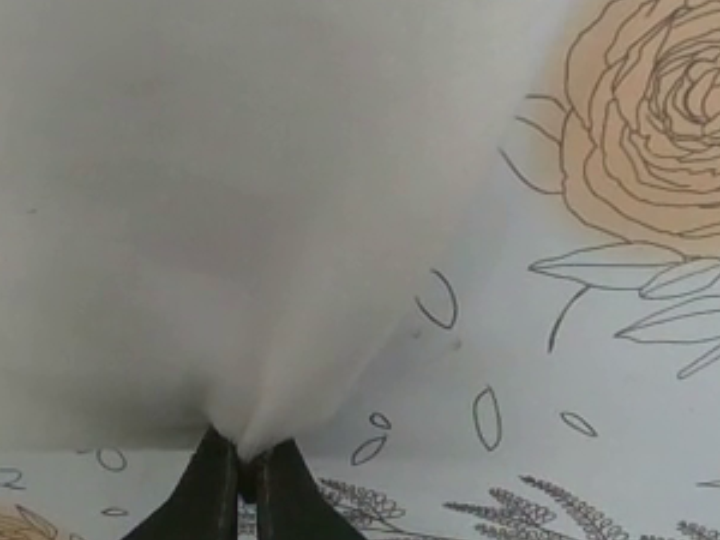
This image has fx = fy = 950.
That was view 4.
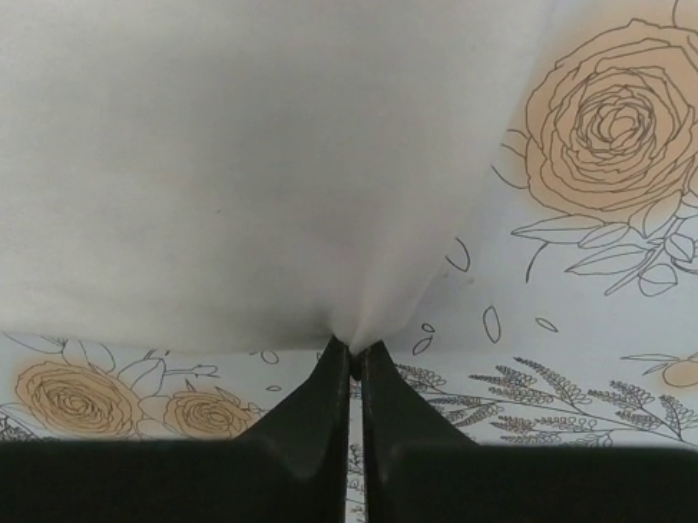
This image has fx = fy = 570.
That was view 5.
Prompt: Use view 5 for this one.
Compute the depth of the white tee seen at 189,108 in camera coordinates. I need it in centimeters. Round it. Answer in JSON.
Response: {"value_cm": 11}

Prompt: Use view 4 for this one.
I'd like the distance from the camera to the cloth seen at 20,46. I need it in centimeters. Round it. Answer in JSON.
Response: {"value_cm": 11}

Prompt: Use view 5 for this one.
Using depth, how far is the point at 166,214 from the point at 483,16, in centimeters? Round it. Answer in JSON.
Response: {"value_cm": 8}

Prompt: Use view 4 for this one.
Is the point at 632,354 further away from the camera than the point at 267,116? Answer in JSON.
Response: {"value": true}

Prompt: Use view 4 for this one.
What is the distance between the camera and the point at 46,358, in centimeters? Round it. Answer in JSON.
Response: {"value_cm": 14}

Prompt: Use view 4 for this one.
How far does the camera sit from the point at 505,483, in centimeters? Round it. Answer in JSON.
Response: {"value_cm": 15}

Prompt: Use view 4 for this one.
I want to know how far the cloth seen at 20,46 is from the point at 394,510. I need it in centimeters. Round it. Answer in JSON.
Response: {"value_cm": 9}

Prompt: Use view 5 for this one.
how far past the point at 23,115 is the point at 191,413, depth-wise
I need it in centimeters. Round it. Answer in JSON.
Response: {"value_cm": 6}

